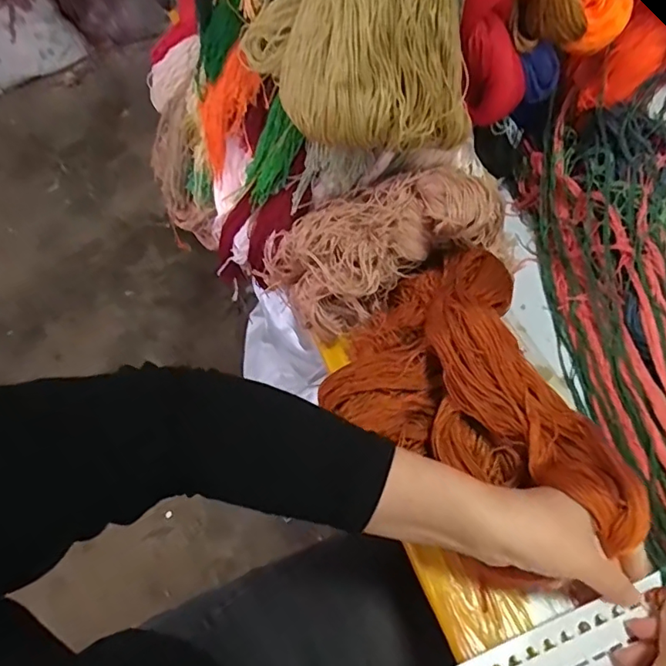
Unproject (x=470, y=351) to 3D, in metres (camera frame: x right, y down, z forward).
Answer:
(0.109, 0.015, 0.413)

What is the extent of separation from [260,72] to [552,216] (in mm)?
323

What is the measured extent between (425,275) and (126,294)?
1136 millimetres

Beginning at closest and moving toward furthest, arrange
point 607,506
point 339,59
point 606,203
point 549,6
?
point 607,506 → point 339,59 → point 549,6 → point 606,203

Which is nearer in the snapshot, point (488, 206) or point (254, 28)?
point (254, 28)

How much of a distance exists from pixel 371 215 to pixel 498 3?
199 mm

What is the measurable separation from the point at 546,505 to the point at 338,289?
0.245 m

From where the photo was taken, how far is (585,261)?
0.511 m

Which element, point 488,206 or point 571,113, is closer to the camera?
point 488,206

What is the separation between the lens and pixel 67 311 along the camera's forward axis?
138.2 centimetres

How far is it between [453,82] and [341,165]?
0.118 m

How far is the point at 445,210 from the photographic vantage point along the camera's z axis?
462mm

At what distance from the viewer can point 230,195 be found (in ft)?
1.778

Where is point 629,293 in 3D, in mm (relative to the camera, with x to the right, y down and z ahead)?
(269, -36, 471)

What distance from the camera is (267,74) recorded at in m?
0.461

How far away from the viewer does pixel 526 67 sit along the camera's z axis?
485mm

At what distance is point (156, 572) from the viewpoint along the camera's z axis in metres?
1.085

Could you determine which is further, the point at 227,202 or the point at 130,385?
the point at 227,202

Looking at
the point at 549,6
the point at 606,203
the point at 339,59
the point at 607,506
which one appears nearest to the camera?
the point at 607,506

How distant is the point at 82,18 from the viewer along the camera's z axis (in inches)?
87.82

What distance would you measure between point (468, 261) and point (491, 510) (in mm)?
238

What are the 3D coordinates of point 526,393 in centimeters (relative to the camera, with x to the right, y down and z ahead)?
(14.9, 4.7, 40.0)

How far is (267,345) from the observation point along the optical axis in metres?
1.039
